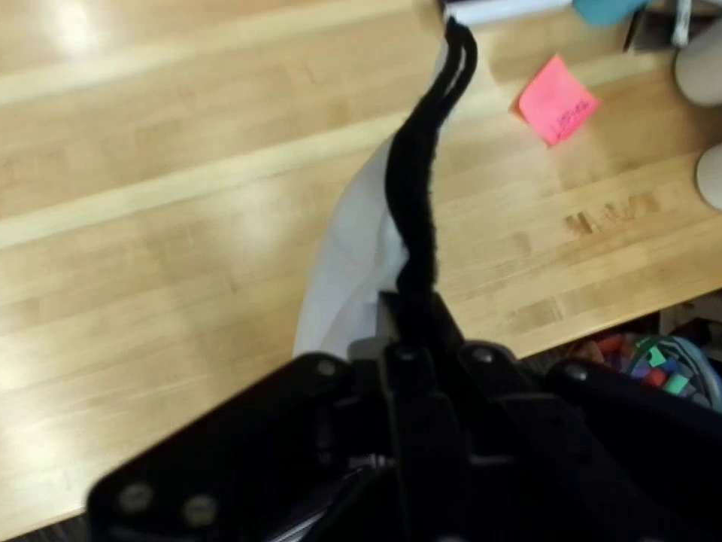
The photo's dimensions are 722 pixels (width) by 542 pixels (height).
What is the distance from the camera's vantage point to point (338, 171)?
57.5 cm

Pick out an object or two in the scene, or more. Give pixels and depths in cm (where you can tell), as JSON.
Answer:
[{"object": "pink note", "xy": [556, 102], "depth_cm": 63.1}, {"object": "white cloth", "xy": [353, 256]}]

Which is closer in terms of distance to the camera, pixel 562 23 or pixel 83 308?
pixel 83 308

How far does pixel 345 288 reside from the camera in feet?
0.539

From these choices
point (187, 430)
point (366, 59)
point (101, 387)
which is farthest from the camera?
point (366, 59)

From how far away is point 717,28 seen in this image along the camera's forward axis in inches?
24.42

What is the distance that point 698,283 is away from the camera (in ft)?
2.208

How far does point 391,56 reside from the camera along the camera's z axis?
59.2 centimetres

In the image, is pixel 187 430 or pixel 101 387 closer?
pixel 187 430

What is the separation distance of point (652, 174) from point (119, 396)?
0.630m

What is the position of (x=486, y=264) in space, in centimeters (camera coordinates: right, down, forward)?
(13.6, -0.7, 61.3)

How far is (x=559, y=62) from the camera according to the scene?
2.081ft

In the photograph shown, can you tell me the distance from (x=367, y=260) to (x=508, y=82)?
52.8 centimetres

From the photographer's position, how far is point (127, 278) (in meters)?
0.522

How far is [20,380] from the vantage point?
493mm

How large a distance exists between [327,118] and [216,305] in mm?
225

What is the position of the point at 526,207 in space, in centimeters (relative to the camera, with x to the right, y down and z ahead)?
(18.2, -7.0, 62.6)

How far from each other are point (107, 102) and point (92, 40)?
0.209 feet
